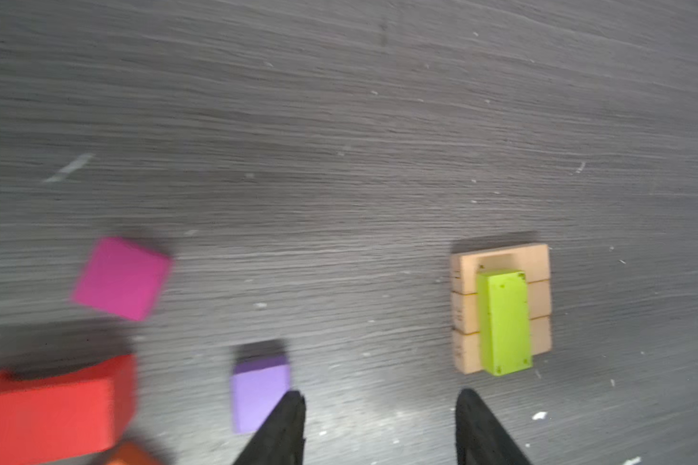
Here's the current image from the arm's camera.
[request] Of the lime green block seen at (503, 313) or the magenta cube seen at (123, 277), which one would someone be wrong to call the one on the left in this photo?
a. the lime green block
b. the magenta cube
[reply] a
[request] Would moving the gripper right in the camera's view bring it closer to the lime green block seen at (503, 313)?
a. no
b. yes
[reply] b
[request] Does hugging the left side of the frame give more or less clearance from the magenta cube seen at (123, 277) than hugging the right side?
a. less
b. more
[reply] a
